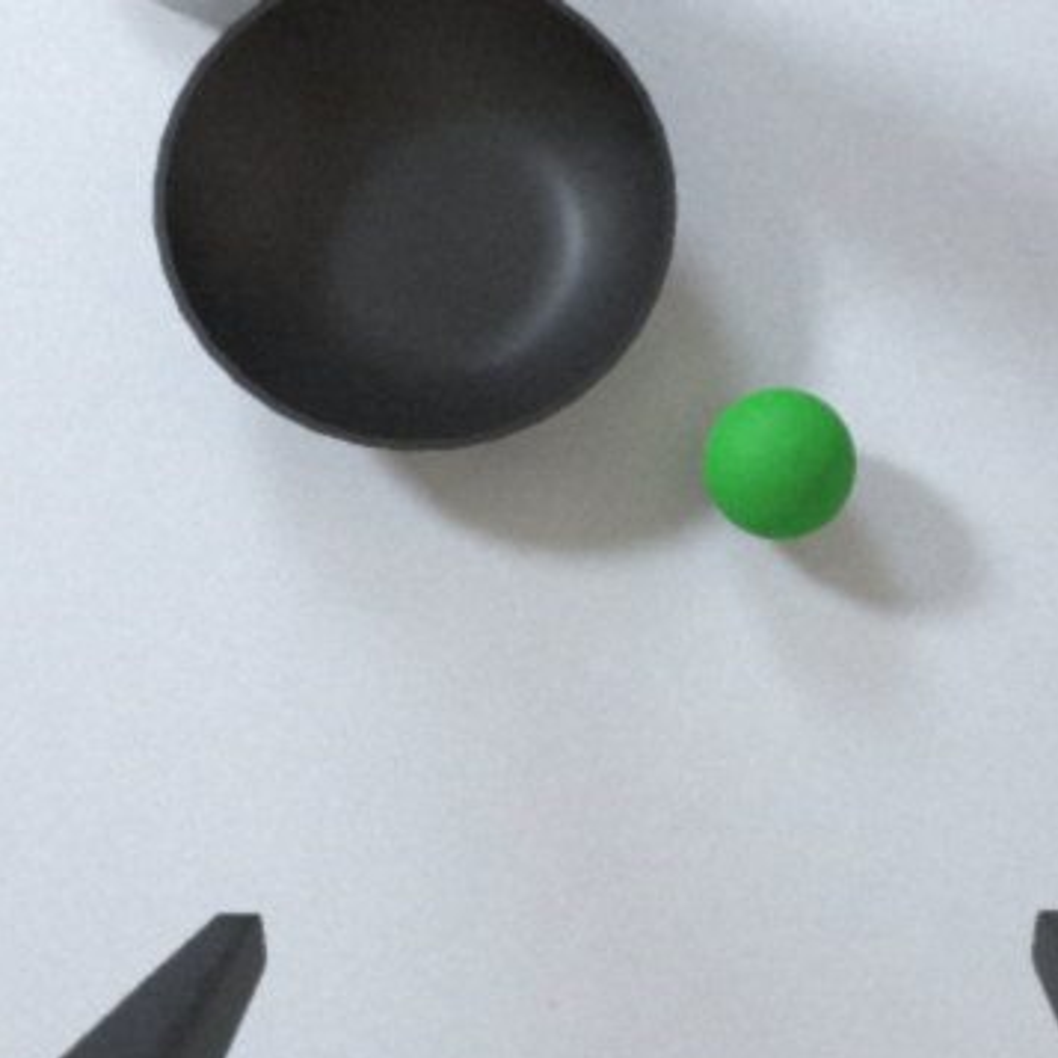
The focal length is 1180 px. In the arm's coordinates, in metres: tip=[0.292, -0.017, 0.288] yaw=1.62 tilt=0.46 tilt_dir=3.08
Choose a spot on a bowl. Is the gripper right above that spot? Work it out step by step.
Bowl: pixel (416, 214)
Spot straight below the gripper: (611, 789)
Offset right in the picture ~ -0.059 m
Offset up in the picture ~ 0.169 m
Picture right, in the arm's axes = (cos(yaw), sin(yaw)) = (cos(1.62), sin(1.62)) = (-0.049, 0.999)
Picture up, in the arm's axes = (-sin(yaw), cos(yaw)) = (-0.999, -0.049)
Move = offset right * picture right + offset up * picture up = -0.059 * (-0.049, 0.999) + 0.169 * (-0.999, -0.049) = (-0.166, -0.067) m
New position = tip + move = (0.292, -0.017) + (-0.166, -0.067) = (0.126, -0.084) m
Length of the move = sqrt((-0.166)**2 + (-0.067)**2) = 0.179 m
Lined up (within 0.02 m)? 0.179 >= 0.02, so no
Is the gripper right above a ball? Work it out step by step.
Ball: pixel (780, 463)
Spot straight below the gripper: (611, 789)
Offset right in the picture ~ 0.043 m
Offset up in the picture ~ 0.088 m
Picture right, in the arm's axes = (cos(yaw), sin(yaw)) = (cos(1.62), sin(1.62)) = (-0.049, 0.999)
Picture up, in the arm's axes = (-sin(yaw), cos(yaw)) = (-0.999, -0.049)
Move = offset right * picture right + offset up * picture up = 0.043 * (-0.049, 0.999) + 0.088 * (-0.999, -0.049) = (-0.090, 0.039) m
New position = tip + move = (0.292, -0.017) + (-0.090, 0.039) = (0.202, 0.022) m
Length of the move = sqrt((-0.090)**2 + 0.039**2) = 0.098 m
Lined up (within 0.02 m)? 0.098 >= 0.02, so no
